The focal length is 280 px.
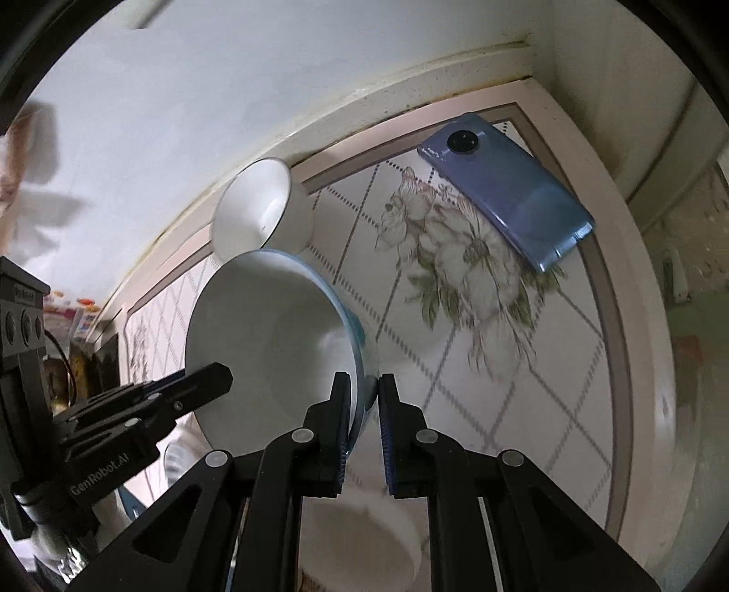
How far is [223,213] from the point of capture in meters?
0.269

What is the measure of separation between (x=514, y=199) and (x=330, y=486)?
0.734 ft

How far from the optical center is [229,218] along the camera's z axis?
10.80 inches

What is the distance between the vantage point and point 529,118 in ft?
0.620

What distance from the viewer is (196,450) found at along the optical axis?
0.264m

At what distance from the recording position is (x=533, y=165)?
0.181 m

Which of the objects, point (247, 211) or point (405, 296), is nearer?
point (405, 296)

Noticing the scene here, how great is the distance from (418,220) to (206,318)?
0.180m

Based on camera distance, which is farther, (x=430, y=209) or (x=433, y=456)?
(x=430, y=209)

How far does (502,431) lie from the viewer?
177 mm

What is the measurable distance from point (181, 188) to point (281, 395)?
12.55 inches

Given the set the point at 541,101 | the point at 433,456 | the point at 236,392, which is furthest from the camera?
the point at 541,101

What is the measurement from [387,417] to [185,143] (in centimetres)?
33.4

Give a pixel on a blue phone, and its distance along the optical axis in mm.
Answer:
(505, 191), 192 mm

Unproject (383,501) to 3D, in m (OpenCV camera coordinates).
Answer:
(0.018, 0.168, 0.206)

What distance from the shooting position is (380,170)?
251mm

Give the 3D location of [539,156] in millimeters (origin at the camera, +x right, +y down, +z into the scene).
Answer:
(155, -135, 184)

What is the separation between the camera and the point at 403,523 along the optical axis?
7.67 inches
